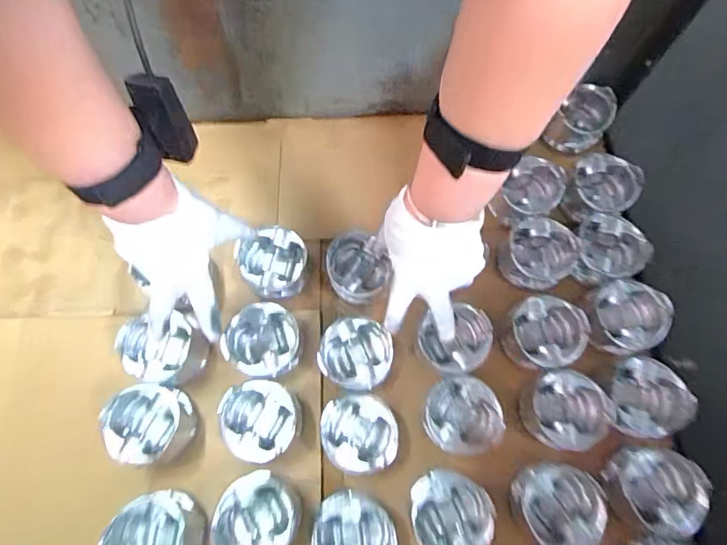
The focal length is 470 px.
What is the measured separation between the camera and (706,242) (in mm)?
549

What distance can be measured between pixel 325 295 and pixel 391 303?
190 mm

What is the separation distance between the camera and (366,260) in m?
0.625

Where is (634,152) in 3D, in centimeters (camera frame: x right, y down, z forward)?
(35.8, -15.9, 62.4)

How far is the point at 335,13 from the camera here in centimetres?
55.7

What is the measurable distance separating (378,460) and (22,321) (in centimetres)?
51.4

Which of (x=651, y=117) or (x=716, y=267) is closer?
(x=716, y=267)

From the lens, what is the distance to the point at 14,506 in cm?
60.6

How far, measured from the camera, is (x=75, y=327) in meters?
0.658

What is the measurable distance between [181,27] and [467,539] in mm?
665

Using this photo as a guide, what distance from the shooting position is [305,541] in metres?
0.530

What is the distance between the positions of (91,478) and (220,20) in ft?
2.162

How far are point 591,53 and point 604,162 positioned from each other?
1.358ft

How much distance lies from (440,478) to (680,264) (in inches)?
15.34

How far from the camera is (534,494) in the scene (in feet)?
1.706

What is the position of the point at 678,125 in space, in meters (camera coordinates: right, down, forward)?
(0.378, -0.177, 0.567)

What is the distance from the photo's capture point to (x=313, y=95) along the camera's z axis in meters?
0.672

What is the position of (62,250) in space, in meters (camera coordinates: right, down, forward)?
(-0.434, -0.032, 0.680)

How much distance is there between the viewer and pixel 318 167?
0.710 metres

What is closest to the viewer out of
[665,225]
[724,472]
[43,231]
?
[724,472]

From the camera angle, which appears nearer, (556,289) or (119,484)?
(556,289)

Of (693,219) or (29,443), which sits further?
(29,443)

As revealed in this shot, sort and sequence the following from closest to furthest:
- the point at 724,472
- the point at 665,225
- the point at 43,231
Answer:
the point at 724,472
the point at 665,225
the point at 43,231
